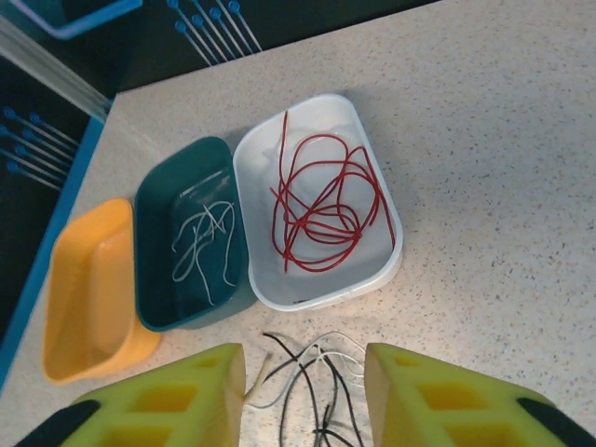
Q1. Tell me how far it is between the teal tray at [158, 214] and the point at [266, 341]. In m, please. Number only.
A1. 0.255

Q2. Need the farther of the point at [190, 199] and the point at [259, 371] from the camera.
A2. point at [190, 199]

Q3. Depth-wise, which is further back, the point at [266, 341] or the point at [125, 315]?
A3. point at [125, 315]

